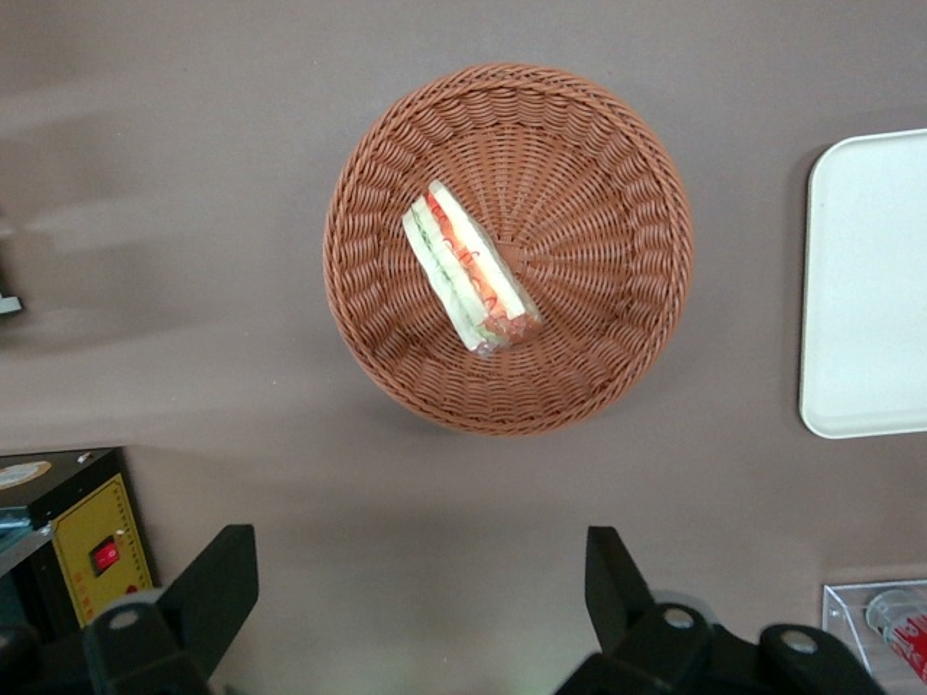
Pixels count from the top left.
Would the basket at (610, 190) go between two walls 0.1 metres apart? No.
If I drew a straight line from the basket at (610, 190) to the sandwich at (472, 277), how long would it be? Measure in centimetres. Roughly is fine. Around 16 centimetres.
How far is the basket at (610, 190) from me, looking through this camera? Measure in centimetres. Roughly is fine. Around 47 centimetres.
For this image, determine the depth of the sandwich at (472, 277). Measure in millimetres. Around 402 millimetres.
